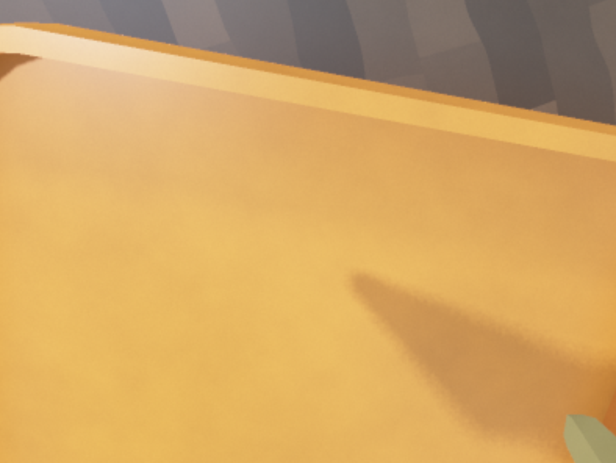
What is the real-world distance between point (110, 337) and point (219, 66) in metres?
0.118

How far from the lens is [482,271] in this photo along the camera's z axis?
0.757ft

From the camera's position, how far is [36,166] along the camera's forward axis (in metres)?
0.226

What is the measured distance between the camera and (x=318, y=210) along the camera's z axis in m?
0.226

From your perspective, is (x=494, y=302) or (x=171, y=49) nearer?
(x=171, y=49)

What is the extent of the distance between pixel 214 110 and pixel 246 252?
0.169 feet

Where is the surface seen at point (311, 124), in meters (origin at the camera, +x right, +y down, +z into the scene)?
(0.001, -0.036, 0.216)

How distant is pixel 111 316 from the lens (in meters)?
0.244

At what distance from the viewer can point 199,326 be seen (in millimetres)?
243

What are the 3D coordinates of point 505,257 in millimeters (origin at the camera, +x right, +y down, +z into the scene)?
(71, 9, 229)

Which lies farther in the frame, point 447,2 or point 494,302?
point 494,302

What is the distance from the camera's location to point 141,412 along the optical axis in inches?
10.14

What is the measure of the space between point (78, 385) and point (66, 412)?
1.4 centimetres

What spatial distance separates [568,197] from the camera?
8.68 inches

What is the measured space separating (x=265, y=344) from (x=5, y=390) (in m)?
0.107

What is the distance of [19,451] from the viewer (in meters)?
0.267
